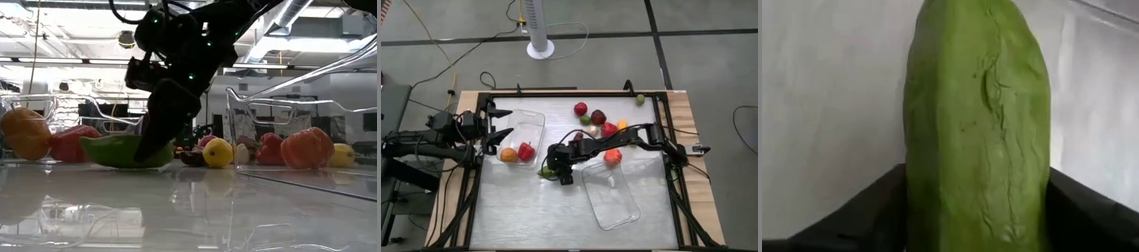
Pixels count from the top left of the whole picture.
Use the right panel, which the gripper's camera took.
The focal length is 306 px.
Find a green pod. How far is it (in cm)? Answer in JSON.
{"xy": [978, 144], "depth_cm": 7.9}
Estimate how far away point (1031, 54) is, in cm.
8.6
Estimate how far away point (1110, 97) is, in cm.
15.2
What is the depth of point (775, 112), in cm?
15.0
